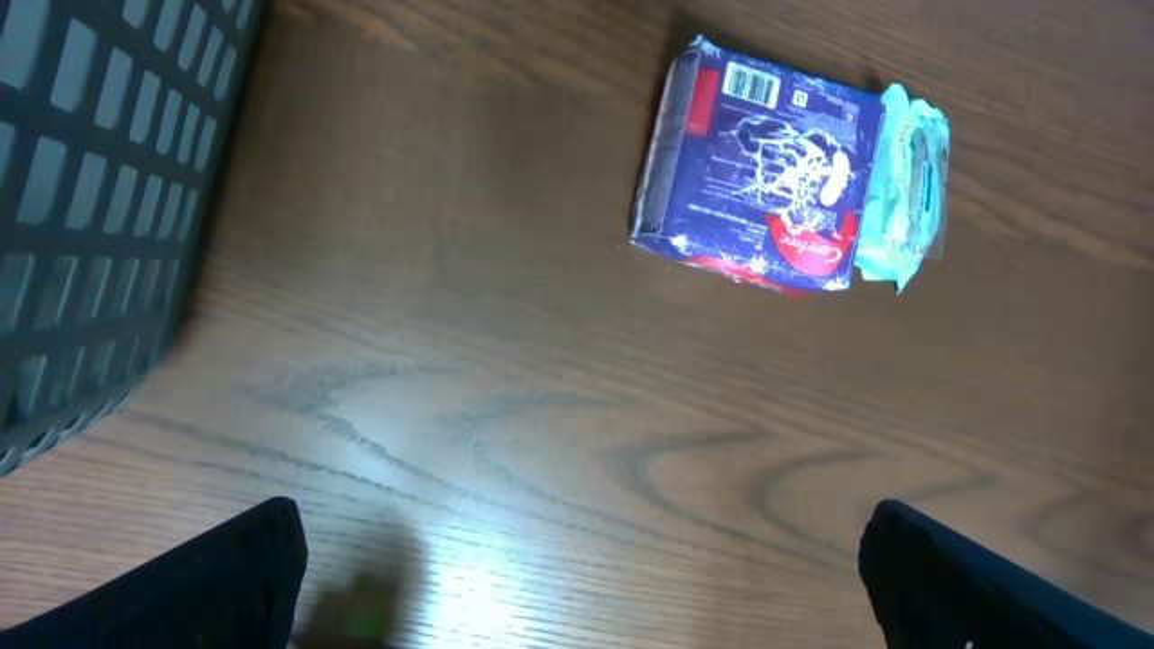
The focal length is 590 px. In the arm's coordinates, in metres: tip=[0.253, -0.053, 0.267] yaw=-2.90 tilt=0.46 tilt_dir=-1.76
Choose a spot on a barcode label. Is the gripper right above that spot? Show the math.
Barcode label: at (752, 89)
Going straight down, the gripper lands at: (489, 362)
Offset right in the image ≈ 0.143 m
Offset up in the image ≈ 0.157 m
Image right, in the arm's axes = (cos(yaw), sin(yaw)) = (cos(-2.90), sin(-2.90)) = (-0.971, -0.239)
Image up, in the arm's axes = (-sin(yaw), cos(yaw)) = (0.239, -0.971)
Move = offset right × image right + offset up × image up = 0.143 × (-0.971, -0.239) + 0.157 × (0.239, -0.971) = (-0.101, -0.187) m
New position = tip + move = (0.253, -0.053) + (-0.101, -0.187) = (0.152, -0.240) m
Length of the move = √((-0.101)² + (-0.187)²) = 0.213 m
Lined up (within 0.02 m)? 0.213 ≥ 0.02, so no
